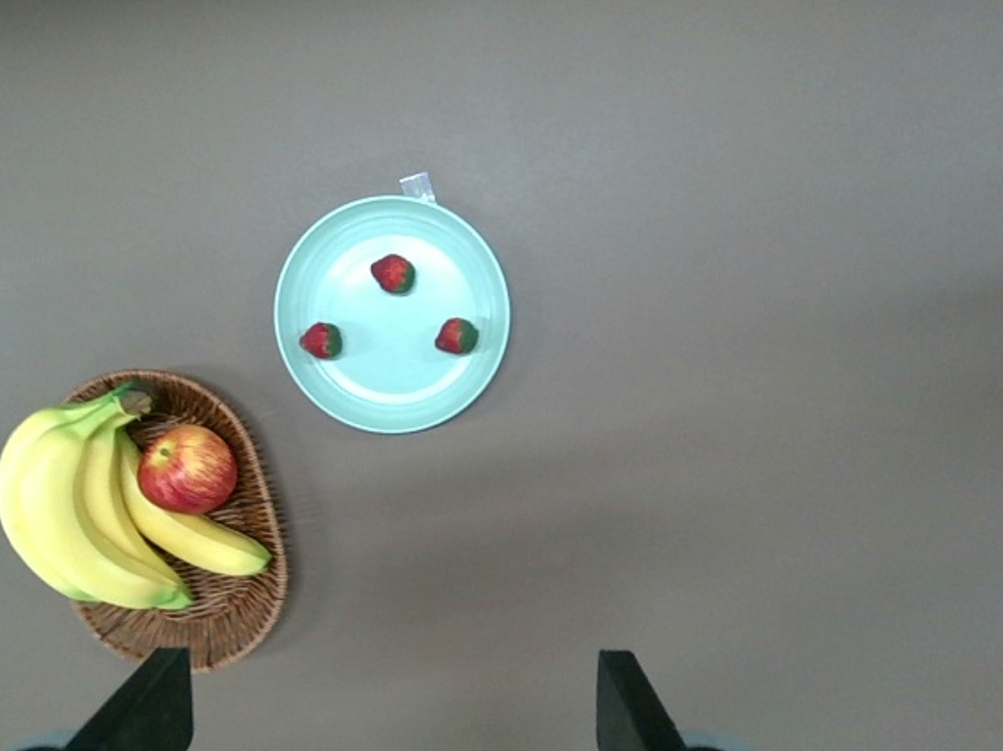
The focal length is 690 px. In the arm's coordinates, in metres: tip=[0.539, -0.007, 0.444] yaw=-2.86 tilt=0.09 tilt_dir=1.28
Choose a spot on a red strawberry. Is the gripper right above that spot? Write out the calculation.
Red strawberry: pixel (457, 338)
Going straight down, the gripper lands at: (453, 393)
Gap right in the image ≈ 0.005 m
Gap up in the image ≈ 0.049 m
Image right, in the arm's axes = (cos(yaw), sin(yaw)) = (cos(-2.86), sin(-2.86)) = (-0.961, -0.278)
Image up, in the arm's axes = (-sin(yaw), cos(yaw)) = (0.278, -0.961)
Move = gap right · image right + gap up · image up = 0.005 · (-0.961, -0.278) + 0.049 · (0.278, -0.961) = (0.009, -0.048) m
Goal = tip + move = (0.539, -0.007) + (0.009, -0.048) = (0.548, -0.055) m
Length of the move = √(0.009² + (-0.048)²) = 0.049 m
Lined up (within 0.02 m)? 0.049 ≥ 0.02, so no
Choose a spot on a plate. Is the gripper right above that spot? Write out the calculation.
Plate: pixel (389, 382)
Going straight down, the gripper lands at: (453, 393)
Gap right in the image ≈ -0.056 m
Gap up in the image ≈ 0.009 m
Image right, in the arm's axes = (cos(yaw), sin(yaw)) = (cos(-2.86), sin(-2.86)) = (-0.961, -0.278)
Image up, in the arm's axes = (-sin(yaw), cos(yaw)) = (0.278, -0.961)
Move = gap right · image right + gap up · image up = -0.056 · (-0.961, -0.278) + 0.009 · (0.278, -0.961) = (0.056, 0.007) m
Goal = tip + move = (0.539, -0.007) + (0.056, 0.007) = (0.595, 0.000) m
Length of the move = √(0.056² + 0.007²) = 0.056 m
Lined up (within 0.02 m)? 0.056 ≥ 0.02, so no
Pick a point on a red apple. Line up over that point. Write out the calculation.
Red apple: pixel (189, 471)
Going straight down, the gripper lands at: (453, 393)
Gap right in the image ≈ -0.211 m
Gap up in the image ≈ -0.052 m
Image right, in the arm's axes = (cos(yaw), sin(yaw)) = (cos(-2.86), sin(-2.86)) = (-0.961, -0.278)
Image up, in the arm's axes = (-sin(yaw), cos(yaw)) = (0.278, -0.961)
Move = gap right · image right + gap up · image up = -0.211 · (-0.961, -0.278) + (-0.052) · (0.278, -0.961) = (0.188, 0.109) m
Goal = tip + move = (0.539, -0.007) + (0.188, 0.109) = (0.727, 0.102) m
Length of the move = √(0.188² + 0.109²) = 0.217 m
Lined up before moving (within 0.02 m)? 0.217 ≥ 0.02, so no
